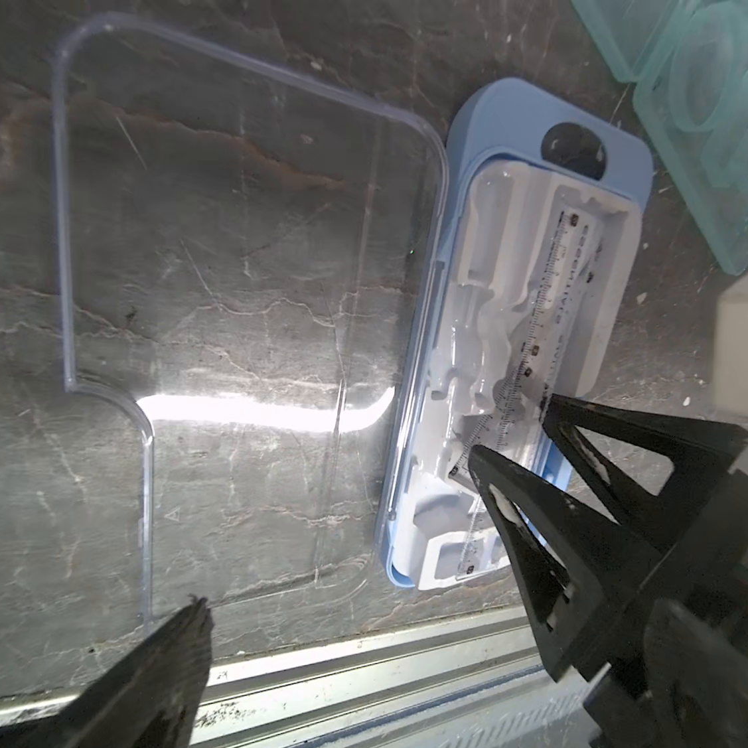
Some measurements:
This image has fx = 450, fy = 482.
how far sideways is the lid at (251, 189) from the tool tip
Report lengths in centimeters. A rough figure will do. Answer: left: 5
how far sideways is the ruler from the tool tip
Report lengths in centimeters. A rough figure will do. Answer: right: 4
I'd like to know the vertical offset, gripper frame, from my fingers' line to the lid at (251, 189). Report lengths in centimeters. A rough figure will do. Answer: up: 8
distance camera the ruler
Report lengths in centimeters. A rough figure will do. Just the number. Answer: 20
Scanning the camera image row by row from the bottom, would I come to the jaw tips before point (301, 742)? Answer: no
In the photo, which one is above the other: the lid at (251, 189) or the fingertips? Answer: the lid at (251, 189)
